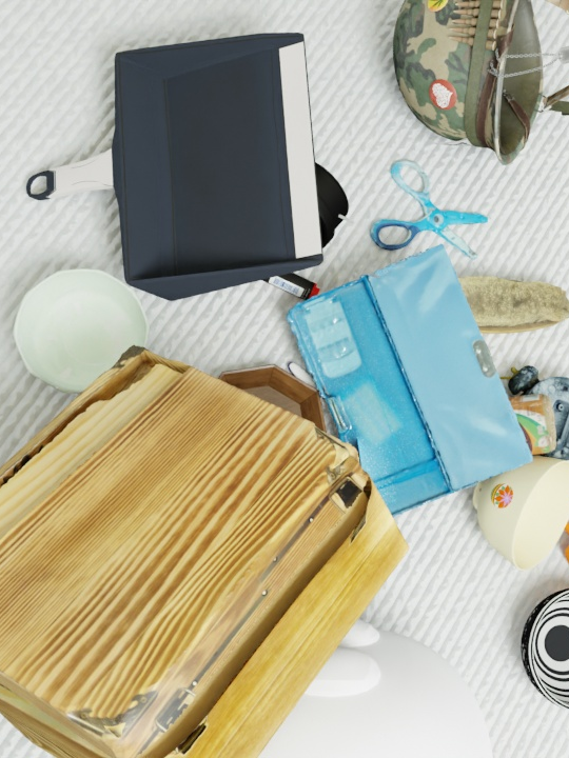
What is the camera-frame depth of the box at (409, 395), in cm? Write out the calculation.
Opposite edges: (362, 277), (454, 492)
True span across the view: about 22.7 cm
Span in pixels = sqrt((454 - 362)^2 + (492 - 277)^2) = 234 px
Focal length: about 970 px
Distance = focal length * true span / span in pixels = 970 * 22.7 / 234 = 94.1 cm
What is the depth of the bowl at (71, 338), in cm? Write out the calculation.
Opposite edges: (26, 368), (132, 289)
True span across the view: about 12.3 cm
Span in pixels = sqrt((132 - 26)^2 + (368 - 289)^2) = 132 px
Distance = focal length * true span / span in pixels = 970 * 12.3 / 132 = 90.4 cm
